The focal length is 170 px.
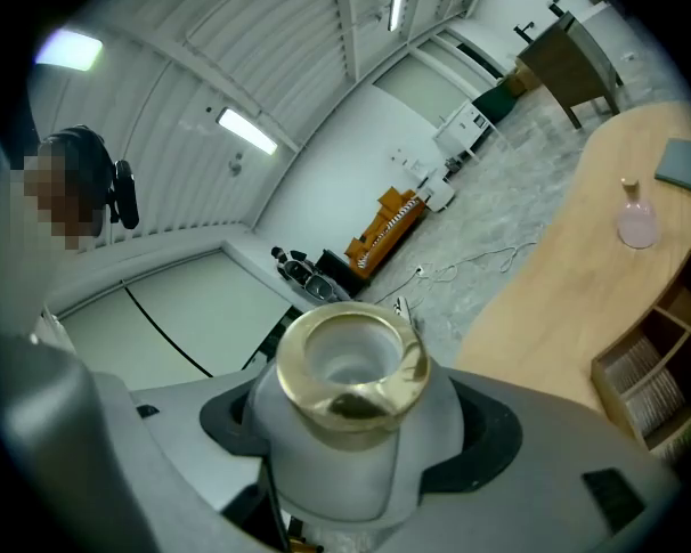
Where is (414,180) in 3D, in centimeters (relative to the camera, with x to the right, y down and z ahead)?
(132.5, -187.7, 295.6)

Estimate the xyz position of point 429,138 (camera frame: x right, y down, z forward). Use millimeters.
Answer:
(1622, -2751, 2655)

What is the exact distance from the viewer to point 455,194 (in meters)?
2.102

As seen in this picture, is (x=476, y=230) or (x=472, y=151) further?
(x=472, y=151)

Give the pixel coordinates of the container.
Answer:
(349, 371)

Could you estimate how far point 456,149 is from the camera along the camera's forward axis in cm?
246.2

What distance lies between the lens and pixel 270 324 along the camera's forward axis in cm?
227.1

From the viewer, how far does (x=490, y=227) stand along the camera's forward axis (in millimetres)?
1072

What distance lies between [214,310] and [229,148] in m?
2.147

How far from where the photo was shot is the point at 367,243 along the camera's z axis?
3.113 metres

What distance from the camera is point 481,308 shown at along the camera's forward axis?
0.783 meters

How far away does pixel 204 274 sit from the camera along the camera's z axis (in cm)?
210.2

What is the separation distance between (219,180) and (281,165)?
4.440 feet

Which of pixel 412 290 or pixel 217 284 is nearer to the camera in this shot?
pixel 412 290

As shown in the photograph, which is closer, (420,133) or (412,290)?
(412,290)

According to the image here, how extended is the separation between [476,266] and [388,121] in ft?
11.199

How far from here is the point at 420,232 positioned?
2.478m

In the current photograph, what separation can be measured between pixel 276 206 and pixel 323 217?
3.436ft
